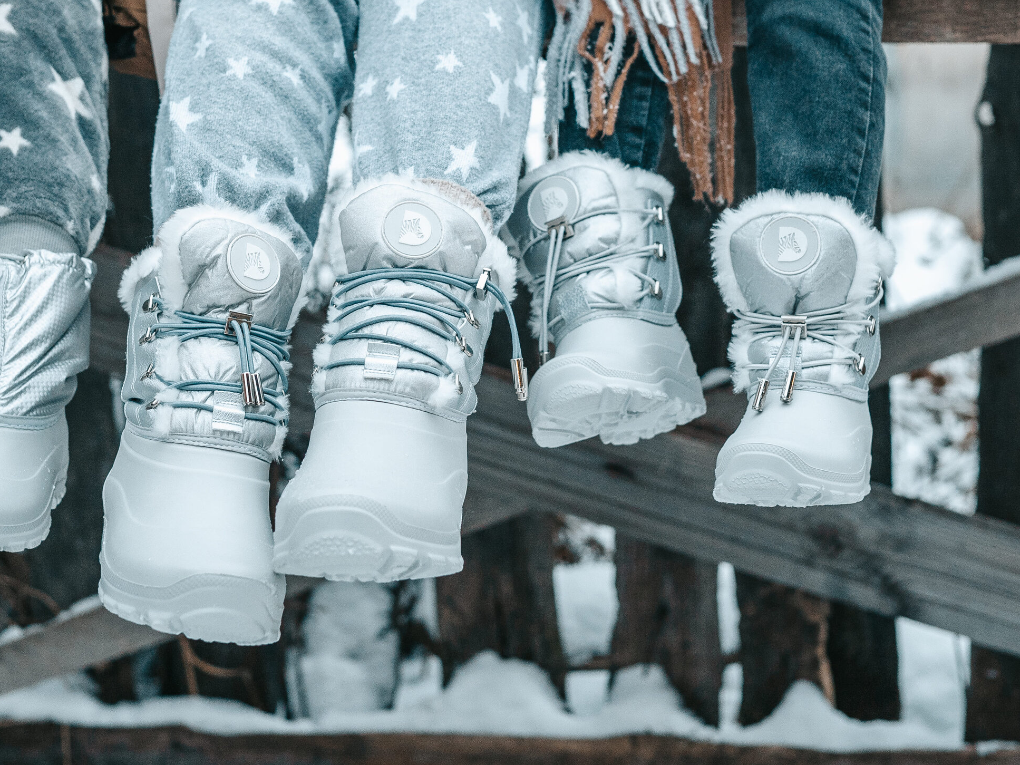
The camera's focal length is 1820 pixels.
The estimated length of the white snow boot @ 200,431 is 233 mm.
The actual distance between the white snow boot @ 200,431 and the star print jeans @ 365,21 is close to 277 mm.
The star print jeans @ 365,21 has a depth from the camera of 1100 mm.
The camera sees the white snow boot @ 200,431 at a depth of 987 mm.
